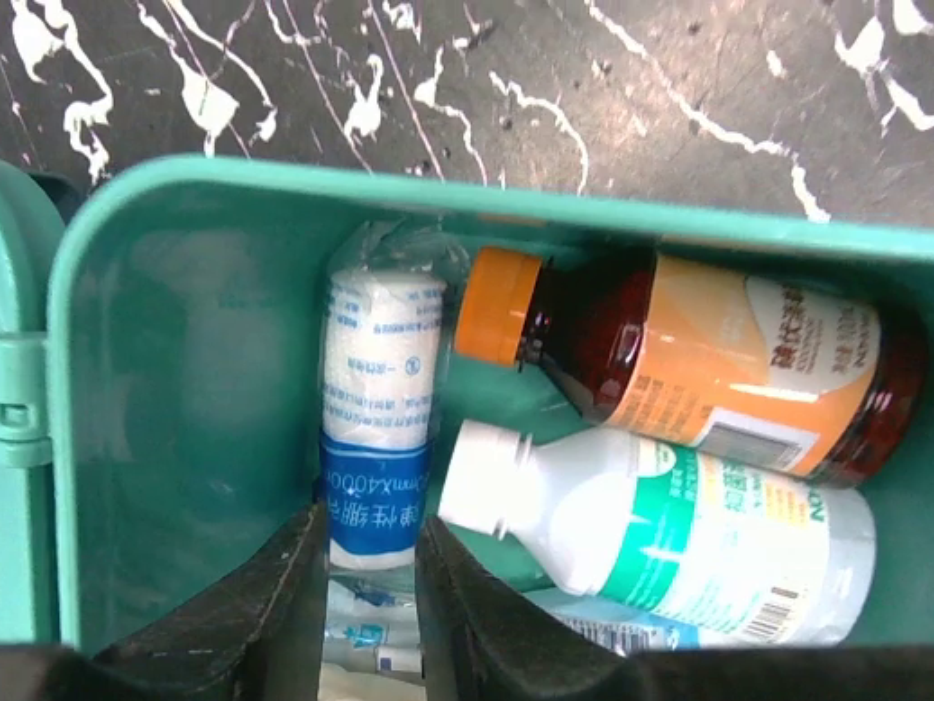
Question: Would you mind estimating how wide the plastic-wrapped white roll at (384, 314) is?
Answer: 0.027 m.

Question: Would you mind estimating how wide the white bottle at (749, 554) is?
Answer: 0.041 m.

Question: Would you mind estimating how wide the brown bottle at (758, 370) is?
Answer: 0.040 m.

Question: Which object, the brown bottle at (758, 370) or the plastic-wrapped white roll at (384, 314), has more distance to the camera?
Answer: The plastic-wrapped white roll.

Question: how long the plastic-wrapped white roll at (384, 314) in real life
Answer: 0.082 m.

Question: From end to end, how long is the white bottle at (749, 554)?
Answer: 0.099 m.

